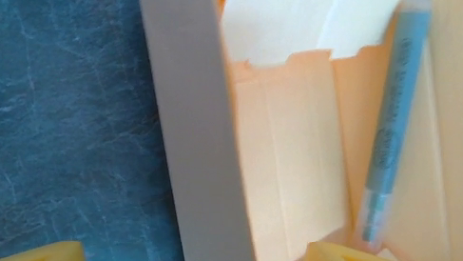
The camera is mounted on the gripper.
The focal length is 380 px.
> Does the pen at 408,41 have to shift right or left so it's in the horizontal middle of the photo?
Left
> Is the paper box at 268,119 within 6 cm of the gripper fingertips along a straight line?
No
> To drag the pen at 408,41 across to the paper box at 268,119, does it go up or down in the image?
Down
